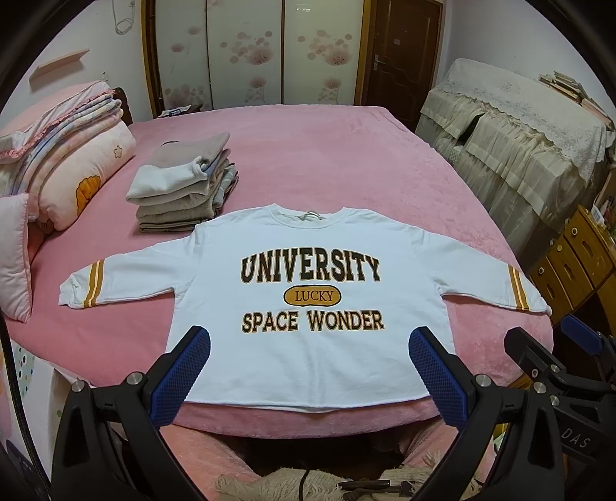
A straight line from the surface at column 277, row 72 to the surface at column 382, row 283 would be 221 cm long.
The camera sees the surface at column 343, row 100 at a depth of 191 cm.
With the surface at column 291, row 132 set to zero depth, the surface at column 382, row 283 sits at -53 cm.
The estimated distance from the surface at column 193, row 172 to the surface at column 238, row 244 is 19 cm.
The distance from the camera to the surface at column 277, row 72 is 166 cm.
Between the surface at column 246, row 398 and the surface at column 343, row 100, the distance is 243 cm.
